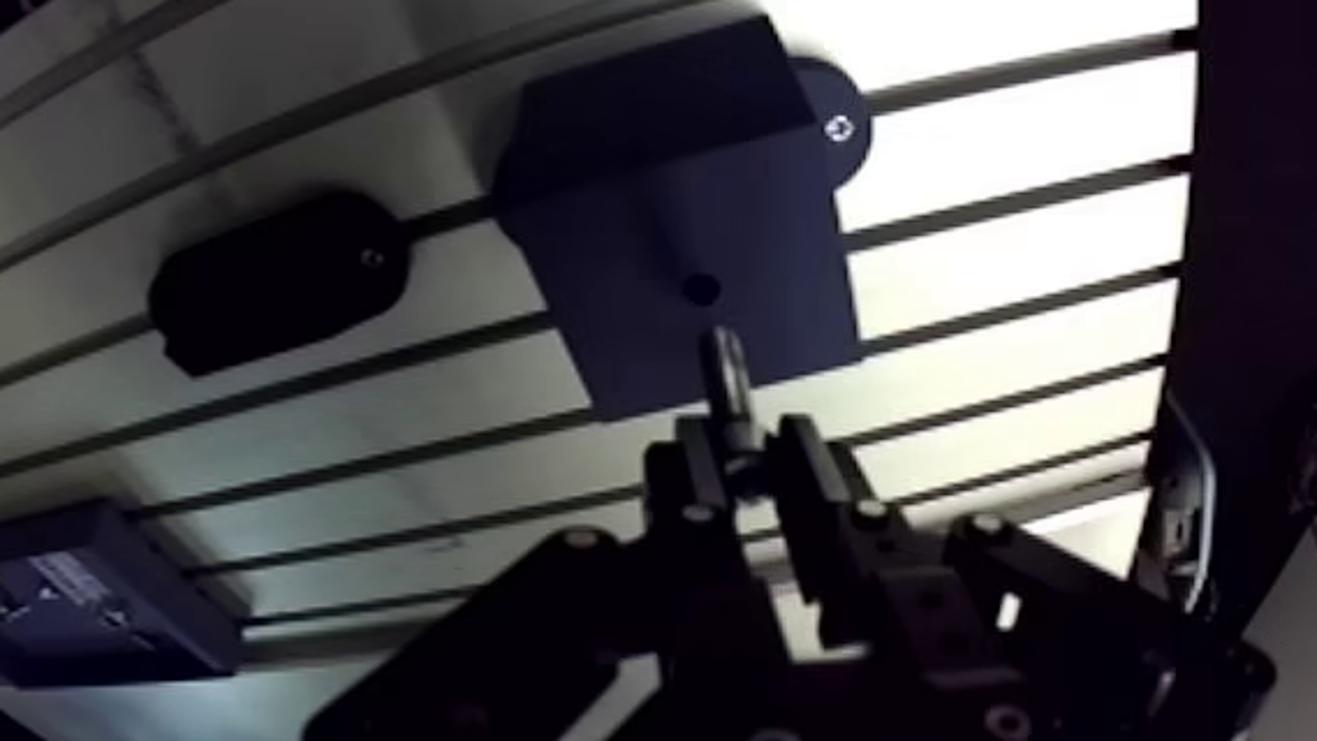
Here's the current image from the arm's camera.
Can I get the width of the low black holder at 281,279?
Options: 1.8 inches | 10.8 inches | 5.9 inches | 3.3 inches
1.8 inches

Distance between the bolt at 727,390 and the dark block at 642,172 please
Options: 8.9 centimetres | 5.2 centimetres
5.2 centimetres

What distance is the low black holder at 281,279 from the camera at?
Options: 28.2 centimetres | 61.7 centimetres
28.2 centimetres

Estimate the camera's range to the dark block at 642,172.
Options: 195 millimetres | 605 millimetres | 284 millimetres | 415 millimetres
195 millimetres

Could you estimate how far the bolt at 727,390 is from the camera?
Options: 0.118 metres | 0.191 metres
0.191 metres

